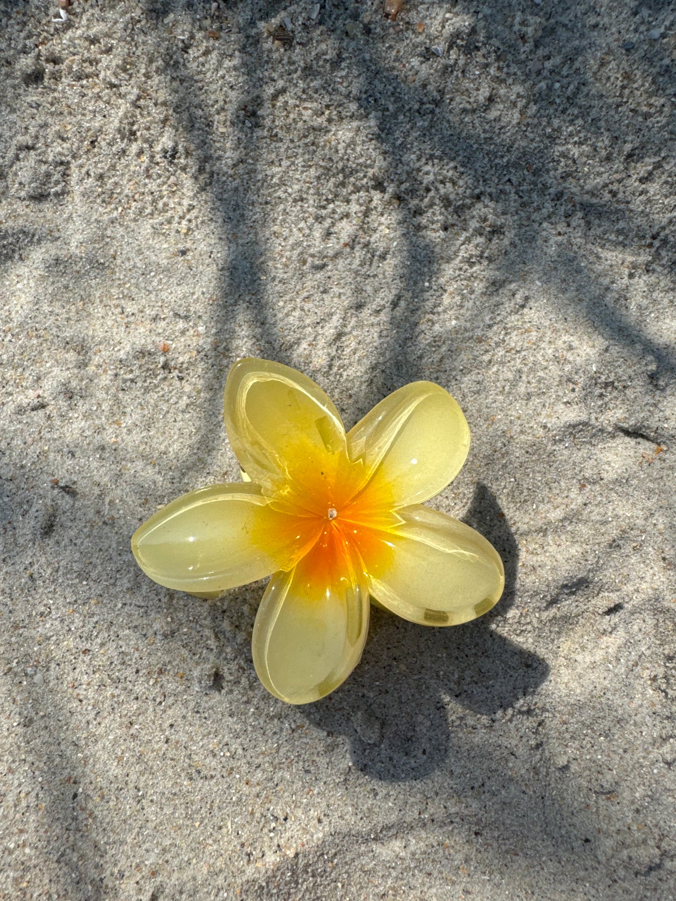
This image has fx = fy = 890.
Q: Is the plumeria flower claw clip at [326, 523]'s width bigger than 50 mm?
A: Yep
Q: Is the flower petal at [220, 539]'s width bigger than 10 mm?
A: Yep
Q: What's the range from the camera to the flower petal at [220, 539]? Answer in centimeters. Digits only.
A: 18.6
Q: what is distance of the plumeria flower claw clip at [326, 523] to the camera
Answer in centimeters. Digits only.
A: 18.9
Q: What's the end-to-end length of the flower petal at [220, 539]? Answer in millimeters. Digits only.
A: 39
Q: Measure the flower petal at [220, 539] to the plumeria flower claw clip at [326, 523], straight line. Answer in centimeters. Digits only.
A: 2.3
